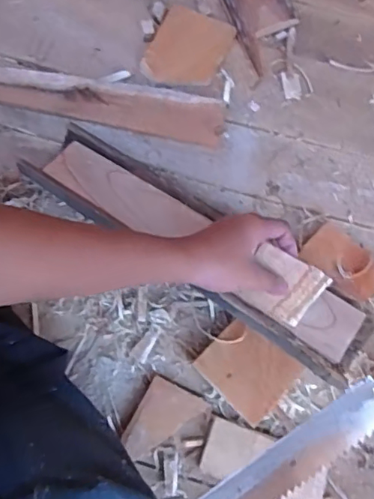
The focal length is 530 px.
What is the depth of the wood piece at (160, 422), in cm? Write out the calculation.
Opposite edges: (175, 384), (133, 460)
Actual size: about 9.5 cm
Size in pixels = sqrt((175 - 133)^2 + (460 - 384)^2) = 87 px
Distance = focal length * actual size / size in pixels = 530 * 9.5 / 87 = 57.9 cm
